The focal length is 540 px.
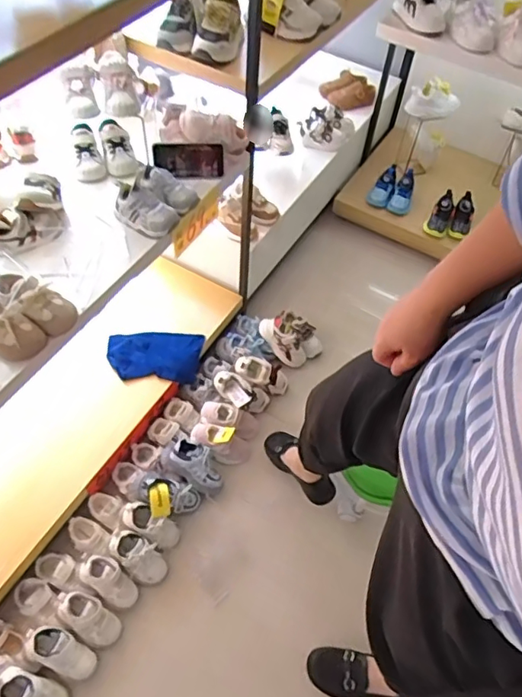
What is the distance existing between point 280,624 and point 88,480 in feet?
1.838

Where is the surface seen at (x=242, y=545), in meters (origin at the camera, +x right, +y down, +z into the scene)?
(-0.044, 0.471, 1.279)

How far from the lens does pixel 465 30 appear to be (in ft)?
4.692

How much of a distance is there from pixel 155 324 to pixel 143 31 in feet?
2.686

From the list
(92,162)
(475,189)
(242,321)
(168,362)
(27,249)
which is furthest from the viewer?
(475,189)

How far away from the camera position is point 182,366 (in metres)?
1.439

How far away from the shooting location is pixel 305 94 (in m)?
1.938

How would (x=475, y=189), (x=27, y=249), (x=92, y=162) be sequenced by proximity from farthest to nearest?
(x=475, y=189) → (x=92, y=162) → (x=27, y=249)

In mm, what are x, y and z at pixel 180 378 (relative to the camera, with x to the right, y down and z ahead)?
(-213, 82, 1435)

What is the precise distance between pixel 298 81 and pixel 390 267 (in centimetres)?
76.3

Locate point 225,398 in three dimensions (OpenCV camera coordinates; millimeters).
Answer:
(-93, 132, 1425)

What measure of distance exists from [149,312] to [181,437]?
0.464 m

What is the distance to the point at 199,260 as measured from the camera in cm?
159.7

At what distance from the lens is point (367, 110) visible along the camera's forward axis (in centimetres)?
197.7

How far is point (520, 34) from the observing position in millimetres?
1378

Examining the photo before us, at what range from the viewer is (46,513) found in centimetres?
125.1

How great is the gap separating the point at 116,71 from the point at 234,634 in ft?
3.904

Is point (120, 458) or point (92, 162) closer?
point (92, 162)

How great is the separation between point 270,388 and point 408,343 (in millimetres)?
959

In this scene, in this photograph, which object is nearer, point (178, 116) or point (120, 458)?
point (178, 116)

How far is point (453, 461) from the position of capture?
1.321 feet

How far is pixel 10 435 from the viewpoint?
142.3cm
